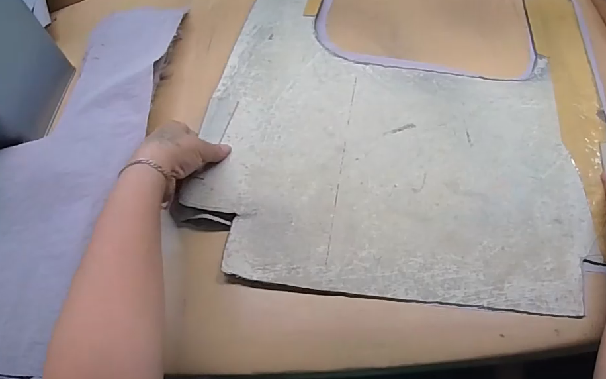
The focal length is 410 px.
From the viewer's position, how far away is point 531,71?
1.433ft

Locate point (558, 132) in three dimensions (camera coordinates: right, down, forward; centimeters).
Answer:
(28.5, -7.6, 39.6)

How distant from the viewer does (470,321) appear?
32.1 centimetres

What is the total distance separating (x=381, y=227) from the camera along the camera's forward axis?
370 mm

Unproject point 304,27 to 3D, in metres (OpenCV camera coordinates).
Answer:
(-0.002, -0.204, 0.484)

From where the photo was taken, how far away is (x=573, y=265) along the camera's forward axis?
12.85 inches

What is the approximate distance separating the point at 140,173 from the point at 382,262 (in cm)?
22.1

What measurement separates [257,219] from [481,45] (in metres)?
0.348

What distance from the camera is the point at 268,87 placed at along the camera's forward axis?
0.444 meters

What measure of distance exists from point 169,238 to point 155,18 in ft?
1.035

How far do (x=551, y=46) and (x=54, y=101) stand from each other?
685 mm

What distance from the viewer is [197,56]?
19.80 inches

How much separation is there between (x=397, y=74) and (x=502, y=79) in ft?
0.419

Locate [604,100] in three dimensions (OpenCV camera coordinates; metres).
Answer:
(0.377, -0.132, 0.410)

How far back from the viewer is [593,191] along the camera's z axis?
35.8cm

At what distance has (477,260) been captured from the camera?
0.345m

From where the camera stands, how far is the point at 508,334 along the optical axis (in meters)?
0.310
